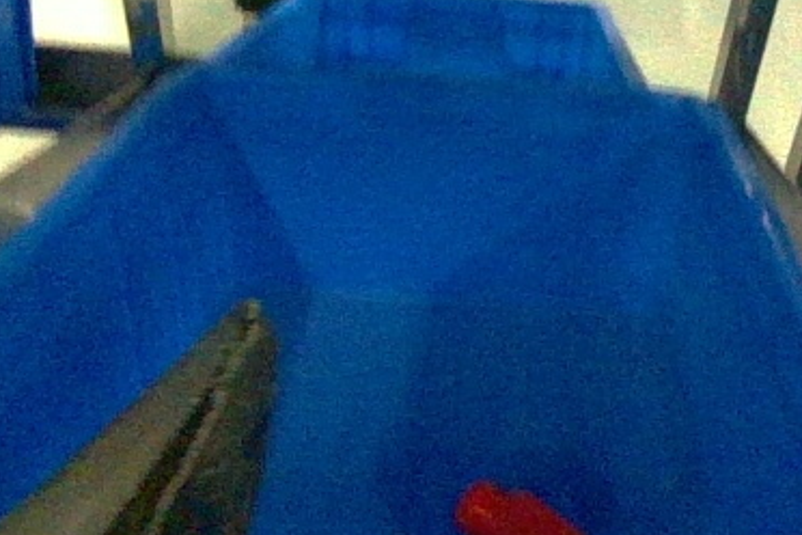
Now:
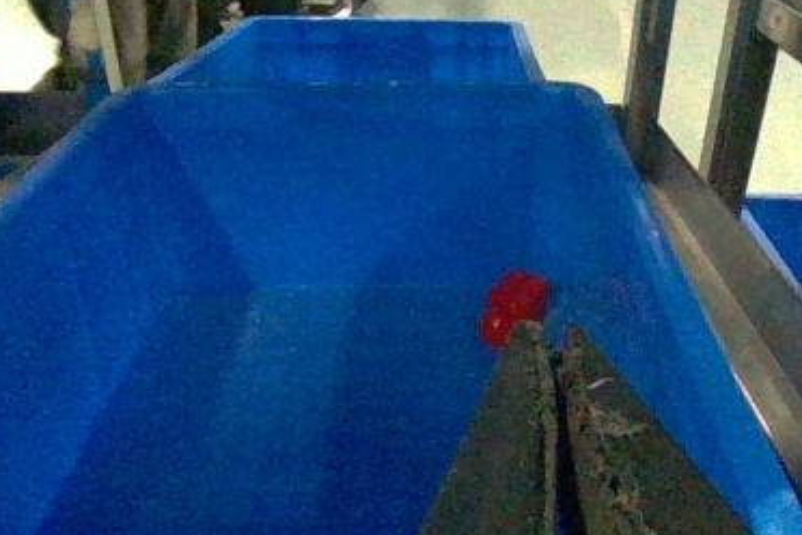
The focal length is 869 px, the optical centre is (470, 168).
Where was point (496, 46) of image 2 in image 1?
[578, 29]
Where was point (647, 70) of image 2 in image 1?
[735, 61]
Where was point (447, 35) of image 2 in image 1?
[525, 15]
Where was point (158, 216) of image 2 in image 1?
[216, 212]
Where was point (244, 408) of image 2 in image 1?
[302, 438]
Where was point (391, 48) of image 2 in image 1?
[463, 24]
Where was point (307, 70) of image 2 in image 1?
[371, 40]
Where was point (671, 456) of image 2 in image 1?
on the gripper
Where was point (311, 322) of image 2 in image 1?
[376, 338]
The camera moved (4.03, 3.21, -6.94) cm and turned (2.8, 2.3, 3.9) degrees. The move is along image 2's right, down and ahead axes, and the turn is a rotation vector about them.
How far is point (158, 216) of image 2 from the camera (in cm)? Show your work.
Match in image 1: (216, 212)
Lens distortion: small
With the camera's turn undone = (216, 212) rotated by (-2.8, -2.3, -3.9) degrees = (182, 274)
Disparity in y = 274 - 216 = 58 px
Pixels from centre = 274 - 168 = 106 px
Depth = (focal length × move down - pixels from centre × move ahead) / disparity = (869 × 3.21 - 106 × (-6.94)) / 58 = (2789.49 - (-735.64)) / 58 = 3525.13 / 58 = 60.8 cm
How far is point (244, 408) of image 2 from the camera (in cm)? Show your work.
Match in image 1: (302, 438)
Lens distortion: small
With the camera's turn undone = (302, 438) rotated by (-2.8, -2.3, -3.9) degrees = (283, 500)
Disparity in y = 500 - 408 = 92 px
Pixels from centre = 500 - 168 = 332 px
Depth = (focal length × move down - pixels from centre × move ahead) / disparity = (869 × 3.21 - 332 × (-6.94)) / 92 = (2789.49 - (-2304.08)) / 92 = 5093.57 / 92 = 55.4 cm
